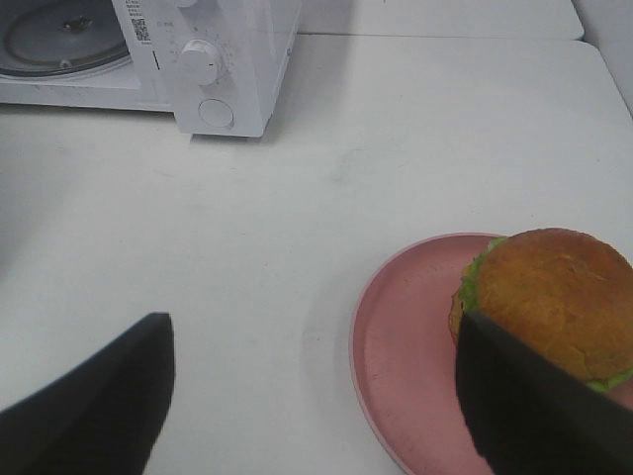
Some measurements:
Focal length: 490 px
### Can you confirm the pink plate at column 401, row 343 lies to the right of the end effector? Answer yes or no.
Yes

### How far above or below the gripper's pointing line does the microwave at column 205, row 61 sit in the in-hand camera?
Up: 0.045m

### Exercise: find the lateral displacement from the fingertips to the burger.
Right: 0.142m

